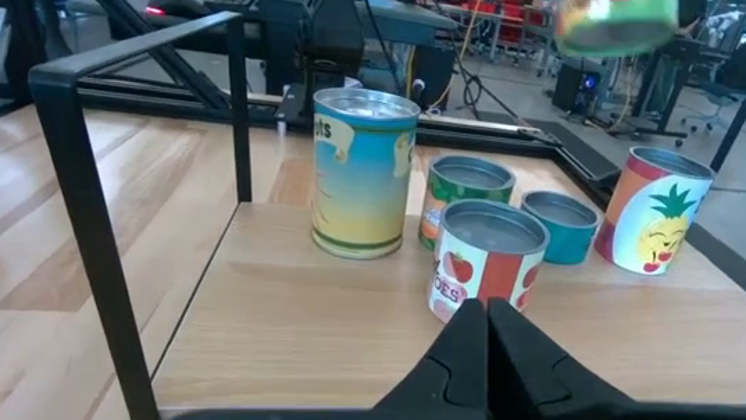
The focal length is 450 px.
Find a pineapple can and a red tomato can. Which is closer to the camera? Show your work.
Pineapple can: pixel (657, 210), depth ~ 32.5 cm
Red tomato can: pixel (486, 266), depth ~ 23.6 cm
Compare the depths: 23.6 < 32.5
Closer: red tomato can
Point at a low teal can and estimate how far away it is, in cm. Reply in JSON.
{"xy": [560, 225], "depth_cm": 33.2}
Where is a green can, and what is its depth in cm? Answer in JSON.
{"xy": [463, 185], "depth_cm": 30.0}
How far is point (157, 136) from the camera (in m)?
0.55
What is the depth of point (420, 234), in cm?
34.3
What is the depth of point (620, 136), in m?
3.47
